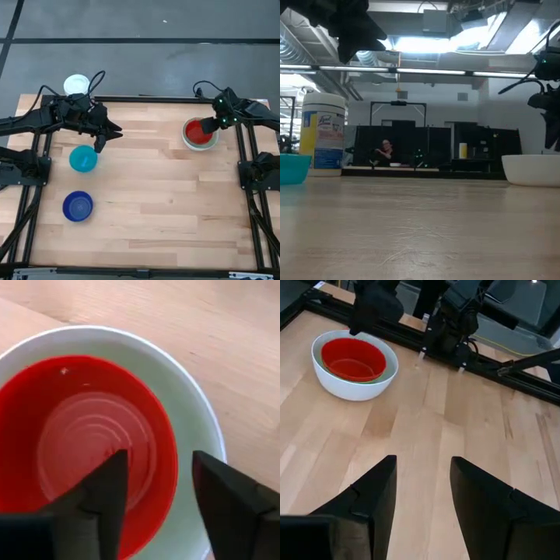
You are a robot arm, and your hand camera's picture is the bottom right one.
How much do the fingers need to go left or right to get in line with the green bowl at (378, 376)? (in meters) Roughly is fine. left 0.05
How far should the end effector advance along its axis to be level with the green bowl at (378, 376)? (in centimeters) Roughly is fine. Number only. 37
